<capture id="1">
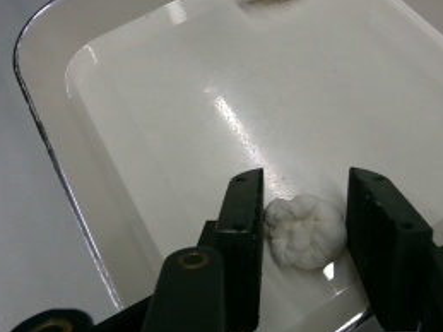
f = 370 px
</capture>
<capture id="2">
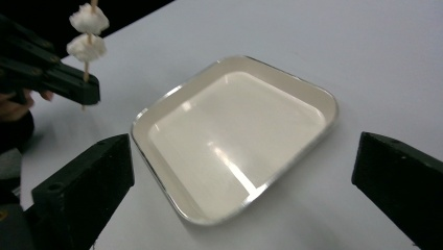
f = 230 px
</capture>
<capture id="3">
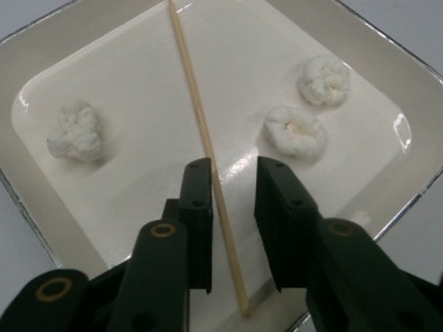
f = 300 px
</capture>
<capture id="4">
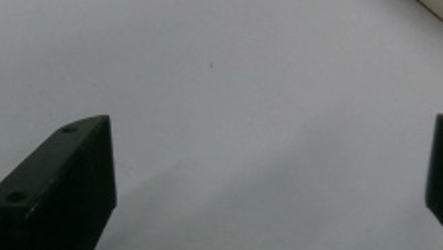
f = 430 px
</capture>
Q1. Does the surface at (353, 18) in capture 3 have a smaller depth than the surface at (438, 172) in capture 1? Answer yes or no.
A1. no

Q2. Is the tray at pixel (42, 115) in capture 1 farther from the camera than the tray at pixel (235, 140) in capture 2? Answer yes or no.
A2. no

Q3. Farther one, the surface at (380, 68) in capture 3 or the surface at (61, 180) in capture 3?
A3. the surface at (380, 68) in capture 3

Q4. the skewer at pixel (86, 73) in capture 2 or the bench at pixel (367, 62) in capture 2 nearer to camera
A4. the skewer

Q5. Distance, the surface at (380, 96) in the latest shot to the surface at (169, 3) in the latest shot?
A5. around 3.2 inches

